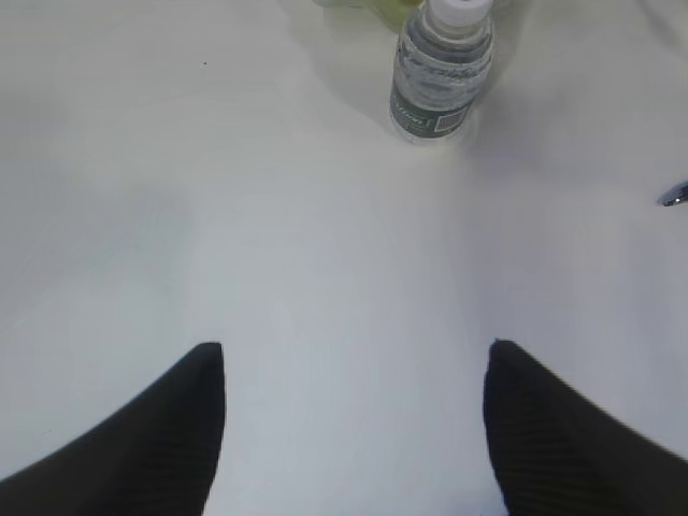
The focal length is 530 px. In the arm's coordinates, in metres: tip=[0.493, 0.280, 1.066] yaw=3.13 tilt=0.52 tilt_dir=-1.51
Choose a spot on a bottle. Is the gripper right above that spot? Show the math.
Bottle: at (443, 59)
Where the gripper would land: (364, 339)
Offset right in the picture ≈ 0.044 m
Offset up in the picture ≈ 0.157 m
Picture right, in the arm's axes = (cos(yaw), sin(yaw)) = (cos(3.13), sin(3.13)) = (-1.000, 0.012)
Picture up, in the arm's axes = (-sin(yaw), cos(yaw)) = (-0.012, -1.000)
Move = offset right * picture right + offset up * picture up = 0.044 * (-1.000, 0.012) + 0.157 * (-0.012, -1.000) = (-0.046, -0.156) m
Target = tip + move = (0.493, 0.280) + (-0.046, -0.156) = (0.447, 0.124) m
Length of the move = sqrt((-0.046)^2 + (-0.156)^2) = 0.163 m
Lined up (within 0.02 m)? 0.163 >= 0.02, so no
